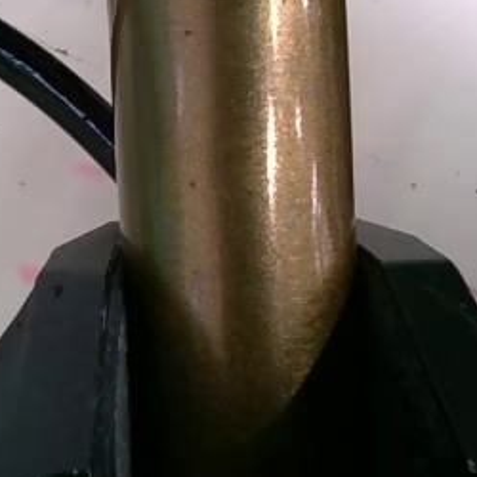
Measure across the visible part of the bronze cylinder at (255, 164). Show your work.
True size ~ 2.4 cm
Endpoints: (119, 171), (350, 160)
Size in the image = sqrt((350 - 119)**2 + (171 - 160)**2) = 231 px
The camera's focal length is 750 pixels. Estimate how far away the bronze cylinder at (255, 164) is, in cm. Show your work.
Depth = focal length * true size / size in the image = 750 * 2.4 / 231 = 7.8 cm
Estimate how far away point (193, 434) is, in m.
0.073
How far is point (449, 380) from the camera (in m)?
0.061
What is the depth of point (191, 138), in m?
0.075
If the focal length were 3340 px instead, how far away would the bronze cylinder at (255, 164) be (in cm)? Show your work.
Depth = focal length * true size / size in the image = 3340 * 2.4 / 231 = 34.7 cm
